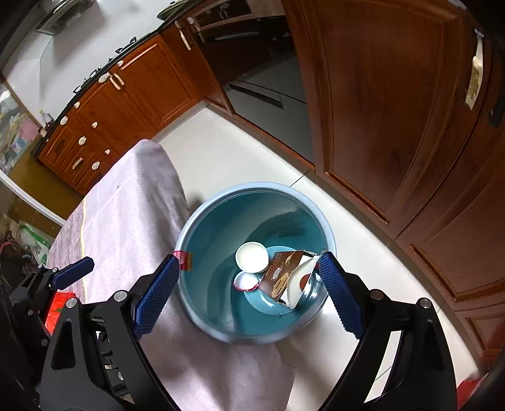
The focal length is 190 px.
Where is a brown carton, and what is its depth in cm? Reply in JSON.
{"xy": [286, 275], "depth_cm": 32.7}
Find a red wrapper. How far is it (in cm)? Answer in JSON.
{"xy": [185, 259], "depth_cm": 28.5}
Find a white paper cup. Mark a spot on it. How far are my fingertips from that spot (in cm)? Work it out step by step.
Where the fingertips would meet: pixel (251, 257), depth ~ 12.9 cm
White paper cup: pixel (252, 256), depth ~ 42.3 cm
Ahead = object depth - fingertip depth = 42.3 - 12.9 = 29.4 cm
Right of the fingertips ~ 0.3 cm
Down from the fingertips ~ 8.1 cm
Total distance = sqrt(ahead**2 + right**2 + down**2) = sqrt(29.4**2 + 0.3**2 + 8.1**2) = 30.5 cm
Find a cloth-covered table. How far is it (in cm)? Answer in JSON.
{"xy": [126, 215], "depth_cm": 29.1}
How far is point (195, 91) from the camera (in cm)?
123.5
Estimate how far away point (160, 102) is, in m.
1.148
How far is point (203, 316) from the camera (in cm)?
23.3
